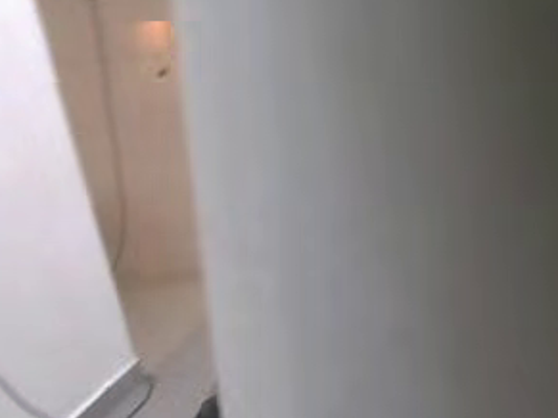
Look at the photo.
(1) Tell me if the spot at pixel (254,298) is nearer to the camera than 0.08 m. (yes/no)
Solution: yes
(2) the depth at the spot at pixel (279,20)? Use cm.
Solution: About 4.9 cm from the camera.
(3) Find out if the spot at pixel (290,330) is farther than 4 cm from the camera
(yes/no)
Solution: yes
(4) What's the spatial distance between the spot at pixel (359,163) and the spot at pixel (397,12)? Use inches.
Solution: Just about 0.4 in.
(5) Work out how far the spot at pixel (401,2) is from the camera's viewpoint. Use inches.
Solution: About 1.8 in.
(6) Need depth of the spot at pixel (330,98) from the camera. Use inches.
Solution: Estimated at 1.9 in.
